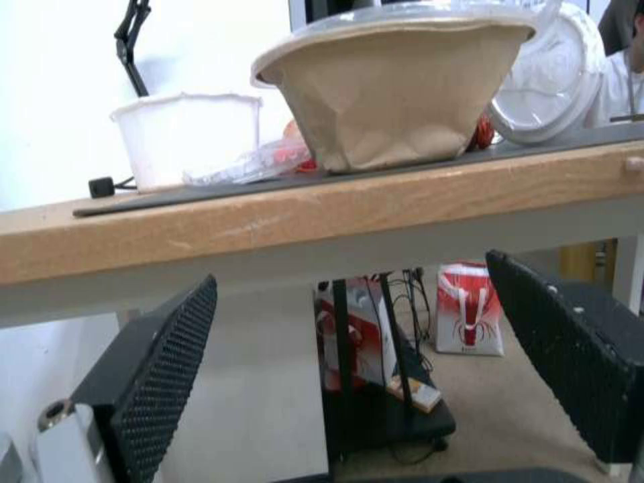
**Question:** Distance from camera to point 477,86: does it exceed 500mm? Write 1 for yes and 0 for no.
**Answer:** 0

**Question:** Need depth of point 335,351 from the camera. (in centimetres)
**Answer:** 120.0cm.

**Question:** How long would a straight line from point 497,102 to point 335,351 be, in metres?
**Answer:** 0.998m.

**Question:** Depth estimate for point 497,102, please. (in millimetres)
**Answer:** 284mm.

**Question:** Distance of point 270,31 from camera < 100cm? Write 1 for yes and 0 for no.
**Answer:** 1

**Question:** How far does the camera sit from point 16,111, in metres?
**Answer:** 0.768m.

